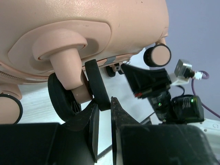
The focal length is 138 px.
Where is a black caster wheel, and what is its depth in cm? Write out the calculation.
Location: (97, 84)
Edge pixels: (89, 61), (105, 110)
Apparent size = √((105 − 89)² + (110 − 61)²) = 52 px
Actual size ≈ 4.9 cm
Distance from the camera = focal length × actual size ÷ apparent size = 138 × 4.9 ÷ 52 = 13.0 cm
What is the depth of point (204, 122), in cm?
37.7
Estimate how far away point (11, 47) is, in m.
0.124
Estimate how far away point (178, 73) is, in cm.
34.0
